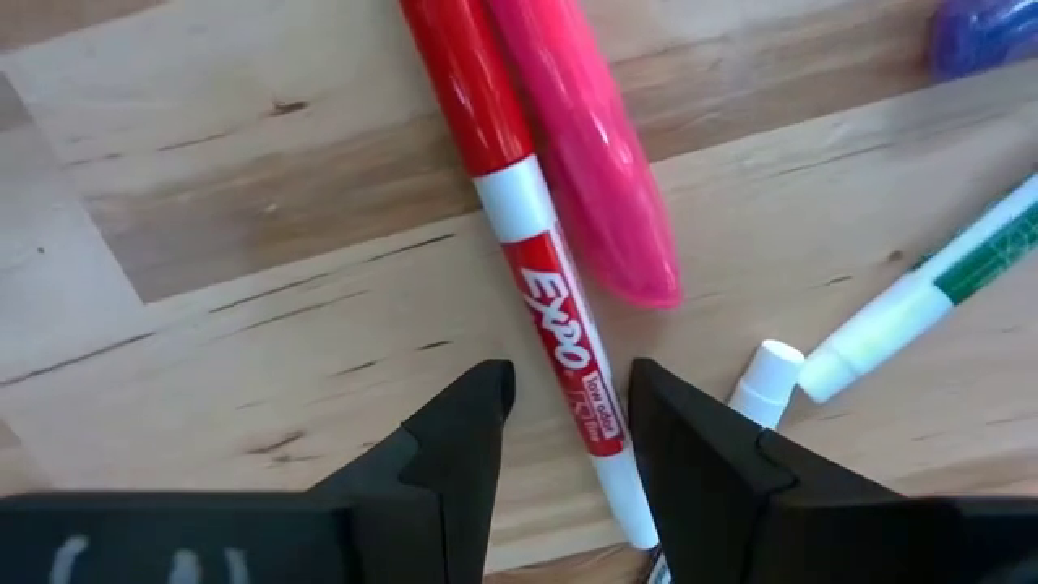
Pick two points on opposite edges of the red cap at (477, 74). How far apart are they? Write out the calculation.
Real size: about 1.1 cm
Edges: (434, 91), (503, 65)
Size in pixels = sqrt((503 - 434)^2 + (91 - 65)^2) = 74 px
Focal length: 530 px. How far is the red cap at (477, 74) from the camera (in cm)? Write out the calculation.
Depth = focal length * real size / size in pixels = 530 * 1.1 / 74 = 7.9 cm
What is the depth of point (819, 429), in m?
0.107
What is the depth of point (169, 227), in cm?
9.2
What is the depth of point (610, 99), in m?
0.082
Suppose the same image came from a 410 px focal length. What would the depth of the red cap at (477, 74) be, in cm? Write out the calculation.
Depth = focal length * real size / size in pixels = 410 * 1.1 / 74 = 6.1 cm
